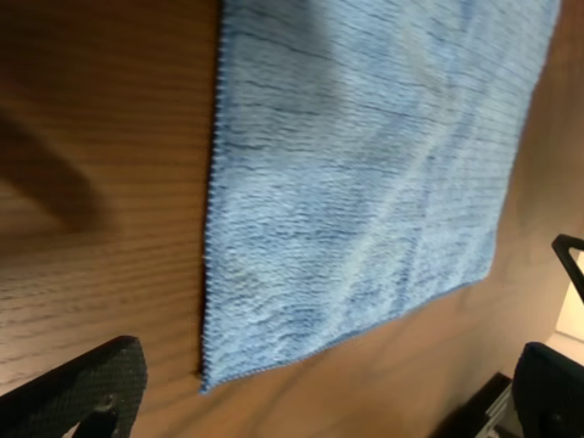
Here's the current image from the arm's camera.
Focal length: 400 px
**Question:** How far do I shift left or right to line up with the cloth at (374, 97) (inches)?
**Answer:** That's 0.9 inches to the right.

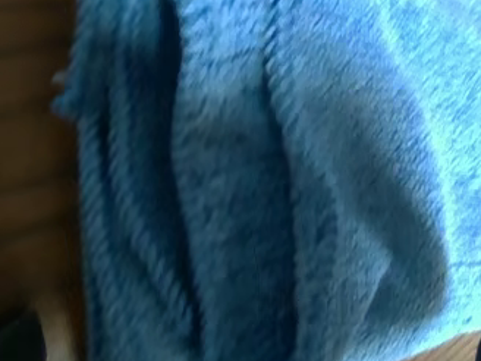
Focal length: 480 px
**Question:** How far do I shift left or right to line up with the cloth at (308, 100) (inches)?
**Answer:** That's 0.4 inches to the right.

